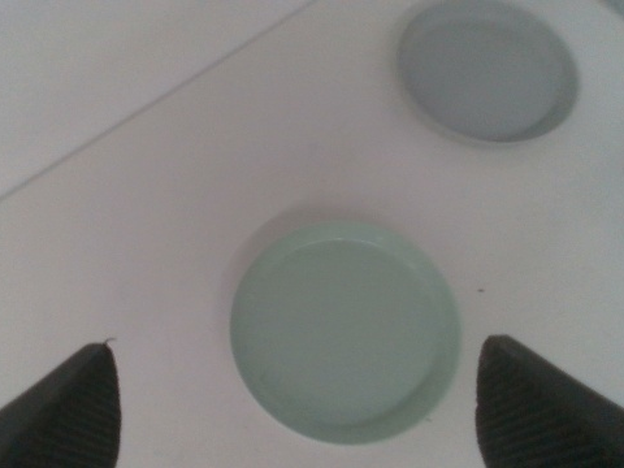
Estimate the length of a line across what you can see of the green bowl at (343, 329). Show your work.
Physical size ≈ 18.6 cm
Opposite edges: (230, 332), (459, 332)
Apparent size = 459 − 230 = 229 px
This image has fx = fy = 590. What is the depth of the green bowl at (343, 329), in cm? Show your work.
Distance = focal length × physical size / apparent size = 590 × 18.6 / 229 = 47.9 cm
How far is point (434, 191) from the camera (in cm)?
55.6
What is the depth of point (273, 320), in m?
0.487
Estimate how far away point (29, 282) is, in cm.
50.1
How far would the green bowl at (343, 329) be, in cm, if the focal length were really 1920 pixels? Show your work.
Distance = focal length × physical size / apparent size = 1920 × 18.6 / 229 = 155.9 cm
